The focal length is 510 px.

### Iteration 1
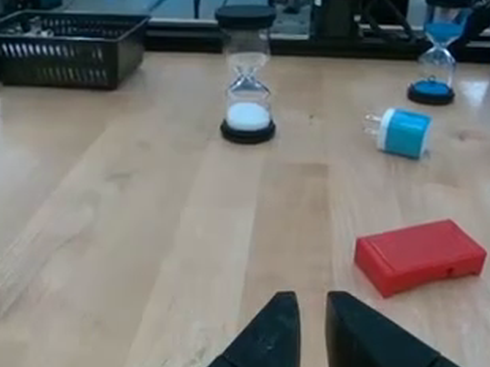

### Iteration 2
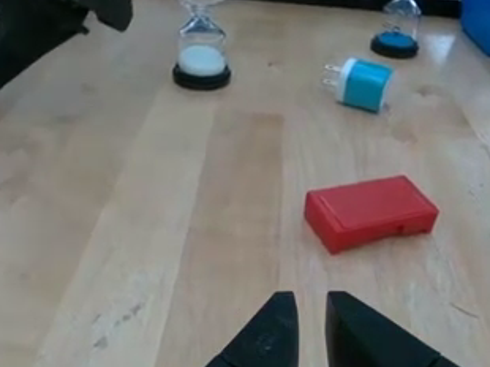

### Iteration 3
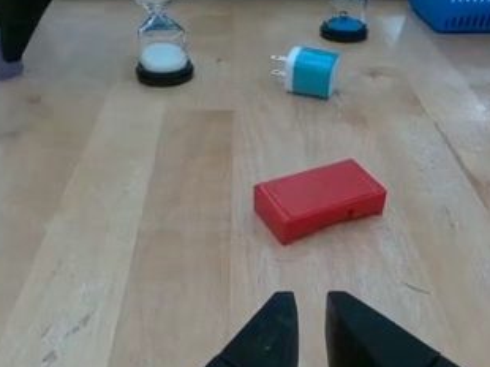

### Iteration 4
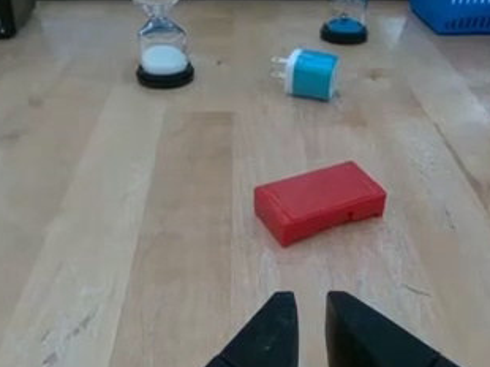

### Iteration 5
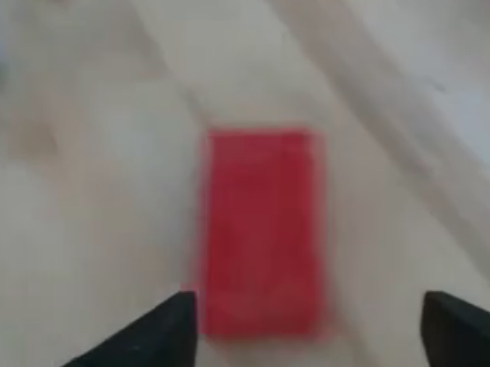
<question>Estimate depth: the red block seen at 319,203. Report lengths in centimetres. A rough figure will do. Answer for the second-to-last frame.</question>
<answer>26 cm</answer>
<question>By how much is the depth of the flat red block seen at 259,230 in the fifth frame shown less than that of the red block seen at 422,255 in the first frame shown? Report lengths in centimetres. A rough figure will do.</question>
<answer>13 cm</answer>
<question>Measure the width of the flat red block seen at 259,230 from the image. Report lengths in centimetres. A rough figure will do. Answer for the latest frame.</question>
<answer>3 cm</answer>
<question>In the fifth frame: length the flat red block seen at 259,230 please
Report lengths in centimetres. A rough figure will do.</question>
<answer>6 cm</answer>
